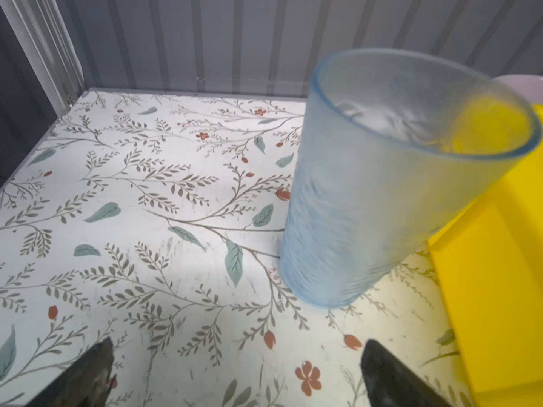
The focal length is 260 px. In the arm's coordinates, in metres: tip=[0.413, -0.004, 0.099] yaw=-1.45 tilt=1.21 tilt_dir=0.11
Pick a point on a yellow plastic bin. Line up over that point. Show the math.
Yellow plastic bin: pixel (514, 255)
Going straight down, the gripper lands at: (230, 398)
Gap right in the image ≈ 0.147 m
Gap up in the image ≈ 0.045 m
Image right, in the arm's axes = (cos(yaw), sin(yaw)) = (cos(-1.45), sin(-1.45)) = (0.121, -0.993)
Image up, in the arm's axes = (-sin(yaw), cos(yaw)) = (0.993, 0.121)
Move = gap right × image right + gap up × image up = 0.147 × (0.121, -0.993) + 0.045 × (0.993, 0.121) = (0.062, -0.141) m
Goal = tip + move = (0.413, -0.004) + (0.062, -0.141) = (0.475, -0.145) m
Distance to move = √(0.062² + (-0.141)²) = 0.154 m
Already lined up (within 0.02 m)? 0.154 ≥ 0.02, so no
